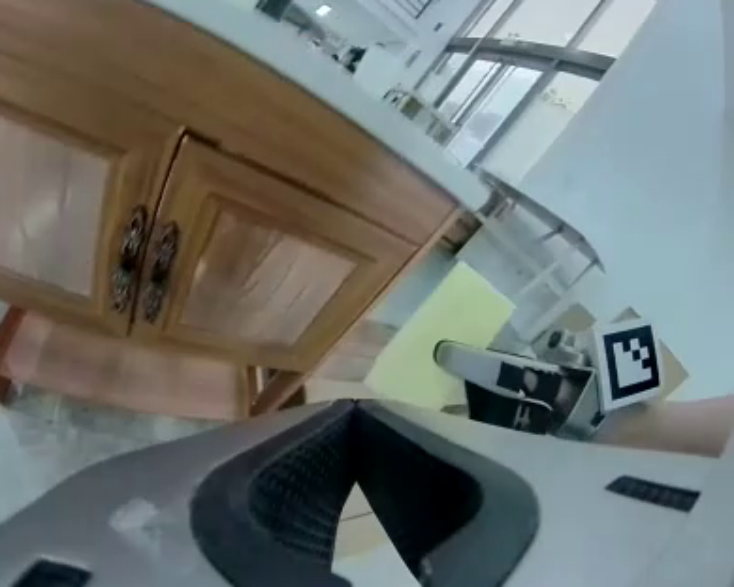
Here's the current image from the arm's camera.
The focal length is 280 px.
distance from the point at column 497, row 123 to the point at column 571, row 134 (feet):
4.1
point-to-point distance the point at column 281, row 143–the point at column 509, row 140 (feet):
11.7
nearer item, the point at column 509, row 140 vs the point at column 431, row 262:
point at column 431, row 262
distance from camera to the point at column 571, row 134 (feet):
6.5
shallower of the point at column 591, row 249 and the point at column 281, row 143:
point at column 281, row 143
